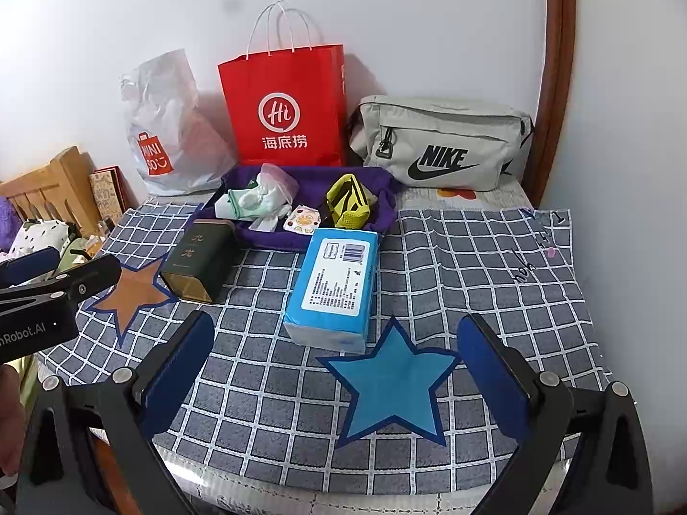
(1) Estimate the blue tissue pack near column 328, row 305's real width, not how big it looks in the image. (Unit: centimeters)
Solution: Just about 9.0 centimeters.
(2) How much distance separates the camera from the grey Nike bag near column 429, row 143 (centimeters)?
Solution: It's roughly 51.9 centimeters from the lens.
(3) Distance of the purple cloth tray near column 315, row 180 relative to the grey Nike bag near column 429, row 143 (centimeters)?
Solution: I get 24.2 centimeters.
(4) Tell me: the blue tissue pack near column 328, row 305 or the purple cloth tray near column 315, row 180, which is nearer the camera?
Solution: That would be the blue tissue pack.
